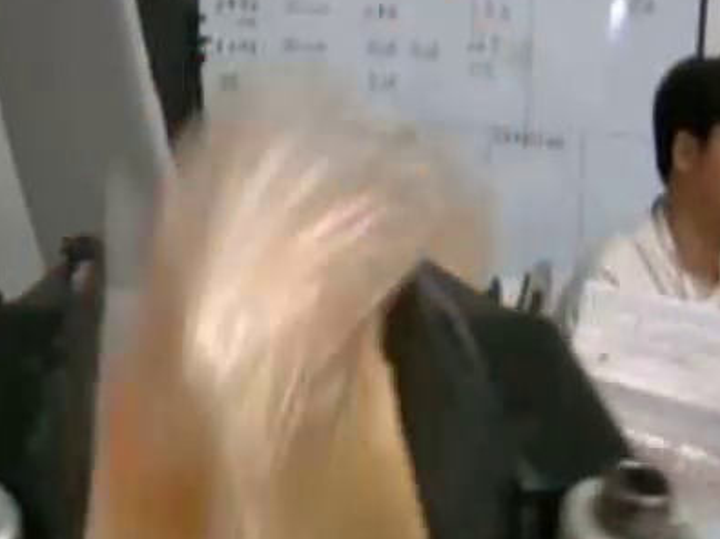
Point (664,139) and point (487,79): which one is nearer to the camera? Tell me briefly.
Point (664,139) is nearer the lens.
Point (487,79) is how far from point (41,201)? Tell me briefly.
Straight line: 153 cm.
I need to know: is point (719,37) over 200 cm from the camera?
yes
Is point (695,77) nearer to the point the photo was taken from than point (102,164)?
no
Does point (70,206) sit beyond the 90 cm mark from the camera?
yes
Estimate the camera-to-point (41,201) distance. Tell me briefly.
I'd estimate 173 cm.
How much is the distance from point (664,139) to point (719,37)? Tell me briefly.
Looks like 117 cm.
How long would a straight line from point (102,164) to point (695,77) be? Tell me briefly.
That's roughly 119 cm.
